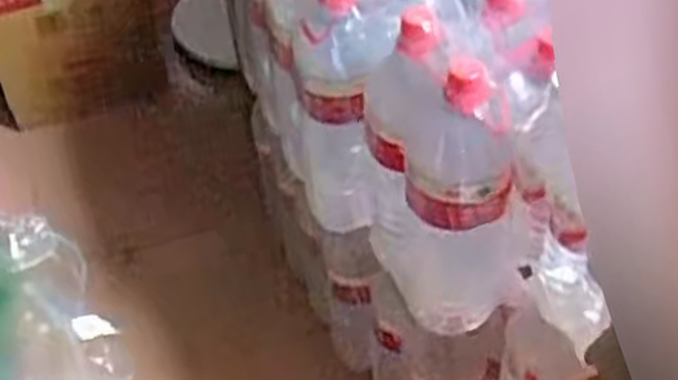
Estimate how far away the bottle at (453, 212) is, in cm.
95.1
